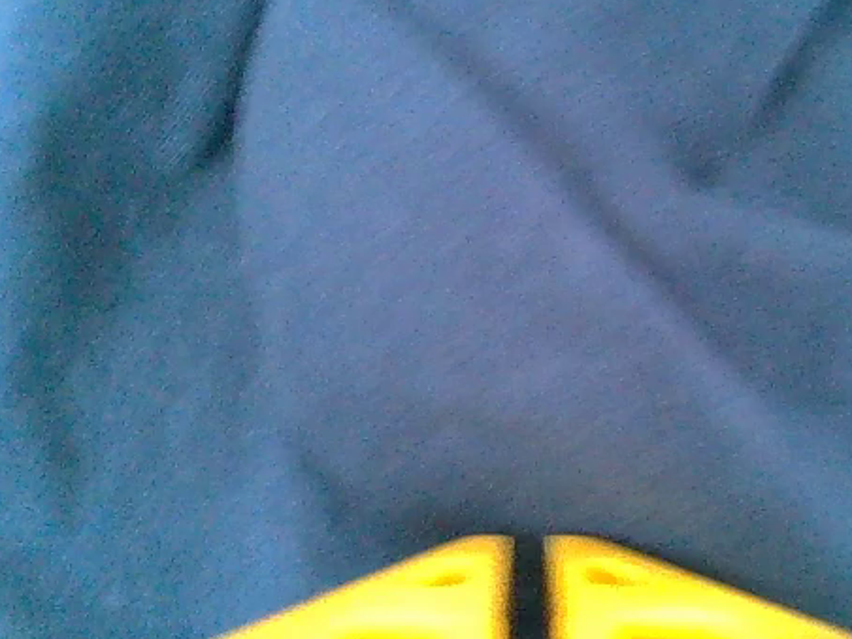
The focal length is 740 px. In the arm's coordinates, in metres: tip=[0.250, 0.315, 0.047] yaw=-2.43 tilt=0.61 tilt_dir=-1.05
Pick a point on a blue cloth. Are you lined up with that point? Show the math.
Blue cloth: at (649, 195)
Spot straight below the gripper: (528, 576)
Offset right in the image ≈ 0.017 m
Offset up in the image ≈ 0.049 m
Image right, in the arm's axes = (cos(yaw), sin(yaw)) = (cos(-2.43), sin(-2.43)) = (-0.757, -0.653)
Image up, in the arm's axes = (-sin(yaw), cos(yaw)) = (0.653, -0.757)
Move = offset right * image right + offset up * image up = 0.017 * (-0.757, -0.653) + 0.049 * (0.653, -0.757) = (0.019, -0.048) m
Goal = tip + move = (0.250, 0.315) + (0.019, -0.048) = (0.269, 0.267) m
Distance to move = sqrt(0.019^2 + (-0.048)^2) = 0.052 m
Lined up (within 0.02 m)? 0.052 >= 0.02, so no
